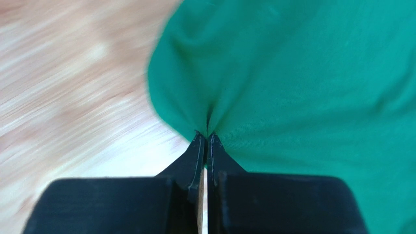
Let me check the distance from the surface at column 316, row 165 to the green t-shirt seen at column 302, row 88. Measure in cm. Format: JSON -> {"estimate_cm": 8.4}
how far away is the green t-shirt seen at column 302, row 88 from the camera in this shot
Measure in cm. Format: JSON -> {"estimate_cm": 20.5}
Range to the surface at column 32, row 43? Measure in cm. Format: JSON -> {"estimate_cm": 19.5}
